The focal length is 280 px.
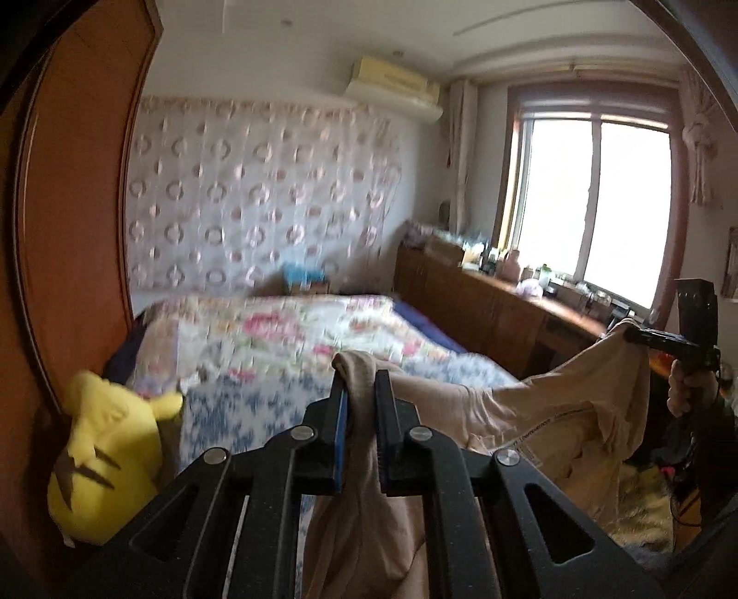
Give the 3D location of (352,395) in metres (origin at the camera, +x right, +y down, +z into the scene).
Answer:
(-0.004, 0.032, 0.105)

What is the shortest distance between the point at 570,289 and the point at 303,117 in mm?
2141

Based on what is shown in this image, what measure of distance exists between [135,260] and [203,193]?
0.68m

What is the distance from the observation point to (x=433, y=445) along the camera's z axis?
7.0 centimetres

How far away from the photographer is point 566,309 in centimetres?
134.5

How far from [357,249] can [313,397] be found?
1.92 metres

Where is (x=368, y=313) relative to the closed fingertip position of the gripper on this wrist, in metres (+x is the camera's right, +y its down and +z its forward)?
(0.033, -0.023, 1.364)

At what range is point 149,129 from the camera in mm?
1209

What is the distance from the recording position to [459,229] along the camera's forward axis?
2245 mm

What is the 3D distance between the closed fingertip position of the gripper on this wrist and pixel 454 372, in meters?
0.50

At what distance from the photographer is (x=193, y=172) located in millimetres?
1496

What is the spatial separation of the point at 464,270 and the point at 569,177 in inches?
42.77

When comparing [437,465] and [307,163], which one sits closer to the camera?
[437,465]

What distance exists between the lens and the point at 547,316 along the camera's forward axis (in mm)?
1320

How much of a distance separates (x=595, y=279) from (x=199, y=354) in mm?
2162

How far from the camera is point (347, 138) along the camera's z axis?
1871mm

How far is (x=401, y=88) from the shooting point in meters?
1.73

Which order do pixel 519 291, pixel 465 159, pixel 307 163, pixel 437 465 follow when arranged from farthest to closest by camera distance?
1. pixel 465 159
2. pixel 307 163
3. pixel 519 291
4. pixel 437 465

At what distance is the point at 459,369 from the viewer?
592 millimetres

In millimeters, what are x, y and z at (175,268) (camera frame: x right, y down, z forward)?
(-1310, -301, 1677)

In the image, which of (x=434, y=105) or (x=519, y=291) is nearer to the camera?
(x=519, y=291)

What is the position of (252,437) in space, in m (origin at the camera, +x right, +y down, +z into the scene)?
(-0.151, 0.173, 0.346)

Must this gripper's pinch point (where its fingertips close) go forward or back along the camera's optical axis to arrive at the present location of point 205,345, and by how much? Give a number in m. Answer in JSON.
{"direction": "forward", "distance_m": 0.798}

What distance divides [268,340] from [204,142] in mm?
1478

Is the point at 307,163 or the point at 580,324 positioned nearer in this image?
the point at 580,324

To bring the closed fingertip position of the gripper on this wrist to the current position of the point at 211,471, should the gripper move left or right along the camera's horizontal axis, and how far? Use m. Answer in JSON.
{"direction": "left", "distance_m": 0.039}

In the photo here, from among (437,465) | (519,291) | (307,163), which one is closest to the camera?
(437,465)
